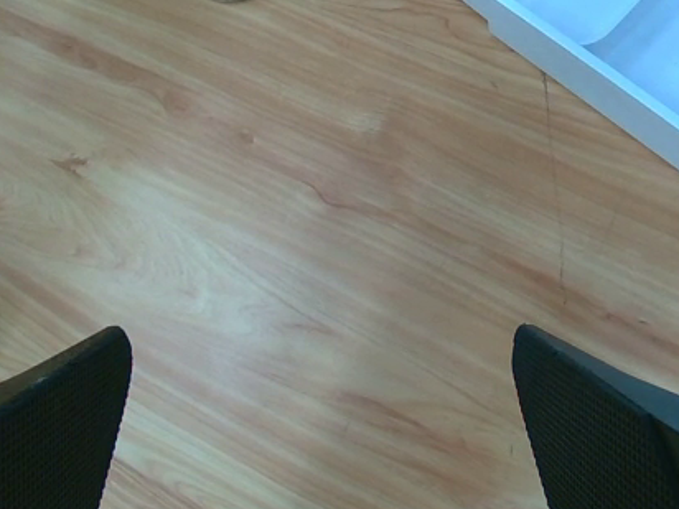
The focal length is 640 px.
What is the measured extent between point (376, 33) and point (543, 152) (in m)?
0.11

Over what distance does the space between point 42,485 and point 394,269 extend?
0.785 feet

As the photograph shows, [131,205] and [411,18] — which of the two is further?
[131,205]

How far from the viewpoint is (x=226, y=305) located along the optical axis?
1.134ft

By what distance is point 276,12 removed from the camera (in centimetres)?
35.7

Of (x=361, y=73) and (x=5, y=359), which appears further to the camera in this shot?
(x=5, y=359)

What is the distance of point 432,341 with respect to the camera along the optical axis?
0.32 meters

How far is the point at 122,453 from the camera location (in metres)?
0.35

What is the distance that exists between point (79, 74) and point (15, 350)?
0.556 feet

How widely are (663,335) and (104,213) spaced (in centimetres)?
30.2

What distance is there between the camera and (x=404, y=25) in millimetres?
339

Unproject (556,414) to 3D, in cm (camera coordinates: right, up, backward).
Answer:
(4.2, -3.1, -12.4)

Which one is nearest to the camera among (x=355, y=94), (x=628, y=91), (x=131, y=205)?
(x=628, y=91)

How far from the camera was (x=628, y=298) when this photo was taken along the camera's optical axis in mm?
300

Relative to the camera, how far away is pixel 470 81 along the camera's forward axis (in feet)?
1.08

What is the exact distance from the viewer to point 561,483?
4.79 inches

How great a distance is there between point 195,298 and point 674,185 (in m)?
0.25

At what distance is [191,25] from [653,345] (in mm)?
298

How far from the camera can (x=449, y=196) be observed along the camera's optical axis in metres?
0.32

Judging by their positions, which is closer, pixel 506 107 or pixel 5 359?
pixel 506 107

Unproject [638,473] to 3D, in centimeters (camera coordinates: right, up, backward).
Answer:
(4.3, -3.1, -9.2)

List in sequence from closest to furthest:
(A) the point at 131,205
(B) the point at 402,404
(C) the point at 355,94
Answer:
(B) the point at 402,404
(C) the point at 355,94
(A) the point at 131,205

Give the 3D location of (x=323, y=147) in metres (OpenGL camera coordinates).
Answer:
(-0.008, 0.057, -0.342)
